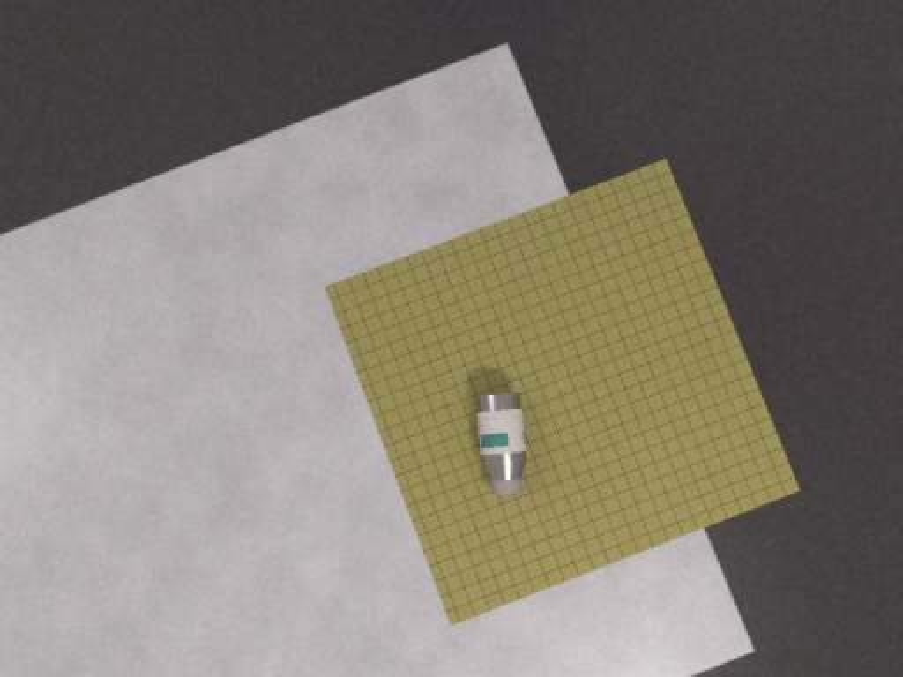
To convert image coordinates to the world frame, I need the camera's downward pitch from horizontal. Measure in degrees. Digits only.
85
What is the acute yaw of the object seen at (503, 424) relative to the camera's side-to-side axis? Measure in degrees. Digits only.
85
